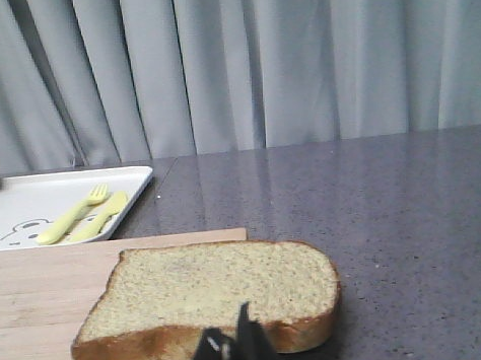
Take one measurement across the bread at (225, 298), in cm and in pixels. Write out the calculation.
Physical size ≈ 13.9 cm
Opposite edges: (89, 313), (339, 287)
Size in the image = √((339 - 89)² + (313 - 287)²) = 251 px
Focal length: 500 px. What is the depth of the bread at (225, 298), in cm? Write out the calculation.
Depth = focal length · physical size / size in the image = 500 · 13.9 / 251 = 27.7 cm
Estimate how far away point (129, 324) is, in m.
0.263
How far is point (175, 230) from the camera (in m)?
0.478
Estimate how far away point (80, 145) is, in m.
0.782
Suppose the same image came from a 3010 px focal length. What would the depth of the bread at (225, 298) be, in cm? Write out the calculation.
Depth = focal length · physical size / size in the image = 3010 · 13.9 / 251 = 166.7 cm
